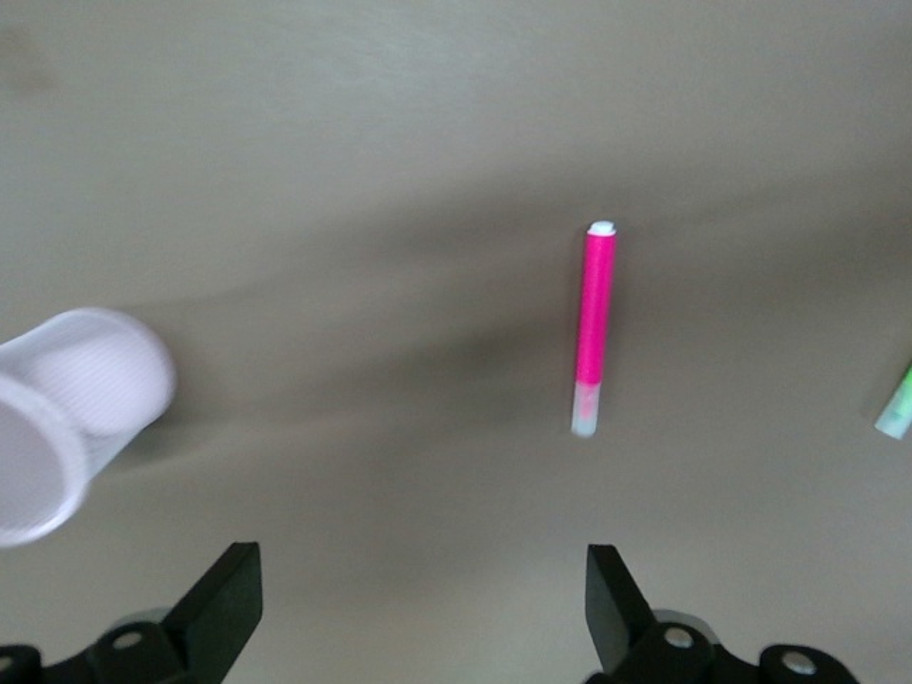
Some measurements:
Straight-line range from the fingertips to the cup at (x=71, y=421): 19.3 cm.
The horizontal and vertical correction to target the pink marker at (x=596, y=328) is 8.9 cm to the right and 6.0 cm up.
Along the tool axis, the pink marker at (x=596, y=328) sits beyond the tool tip by 16.5 cm.
